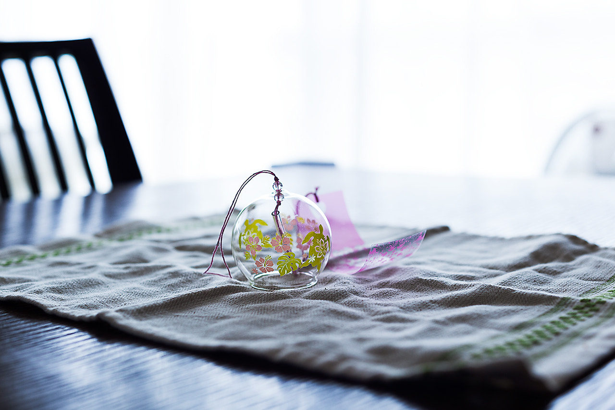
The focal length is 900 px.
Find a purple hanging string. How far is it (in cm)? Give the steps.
Position in the image: (230, 213)
Opposite edges: (204, 273), (276, 177)
Span in pixels = √((276 - 204)² + (273 - 177)²) = 120 px
True span ≈ 9.9 cm
Distance = focal length × true span / span in pixels = 900 × 9.9 / 120 = 74.2 cm
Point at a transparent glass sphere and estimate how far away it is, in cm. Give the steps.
Position in the image: (281, 242)
Opposite edges: (235, 262), (327, 223)
Span in pixels = √((327 - 235)² + (262 - 223)²) = 100 px
True span ≈ 8.2 cm
Distance = focal length × true span / span in pixels = 900 × 8.2 / 100 = 73.8 cm
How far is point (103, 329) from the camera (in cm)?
66.2
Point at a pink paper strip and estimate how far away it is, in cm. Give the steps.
Position in the image: (339, 221)
Opposite edges: (328, 192), (350, 249)
Span in pixels = √((350 - 328)² + (249 - 192)²) = 61 px
True span ≈ 5.8 cm
Distance = focal length × true span / span in pixels = 900 × 5.8 / 61 = 85.6 cm
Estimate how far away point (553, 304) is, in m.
0.667
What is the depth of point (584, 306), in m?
0.660
